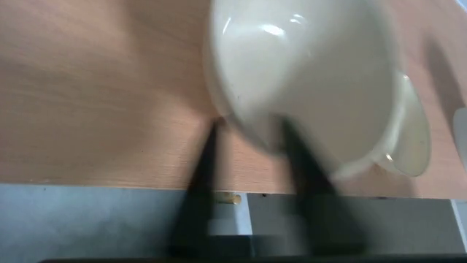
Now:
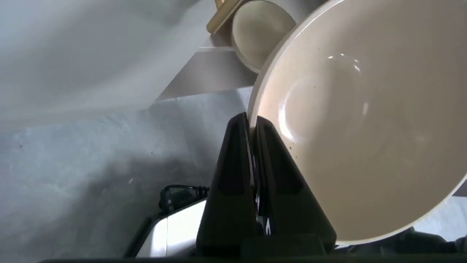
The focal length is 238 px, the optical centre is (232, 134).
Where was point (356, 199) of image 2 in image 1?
out of view
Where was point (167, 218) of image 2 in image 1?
out of view
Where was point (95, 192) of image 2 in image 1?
[81, 241]
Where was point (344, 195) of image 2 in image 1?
out of view
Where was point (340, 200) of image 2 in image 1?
out of view
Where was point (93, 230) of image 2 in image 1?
out of view
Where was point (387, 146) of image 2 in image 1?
out of view
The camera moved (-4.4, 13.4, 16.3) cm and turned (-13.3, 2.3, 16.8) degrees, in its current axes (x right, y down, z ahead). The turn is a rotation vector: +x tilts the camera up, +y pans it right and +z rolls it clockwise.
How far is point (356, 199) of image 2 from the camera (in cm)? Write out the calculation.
In image 1: out of view, so can't triangulate
Depth ≈ 16.0 cm
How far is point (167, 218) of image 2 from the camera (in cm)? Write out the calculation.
In image 1: out of view, so can't triangulate
Depth ≈ 48.4 cm
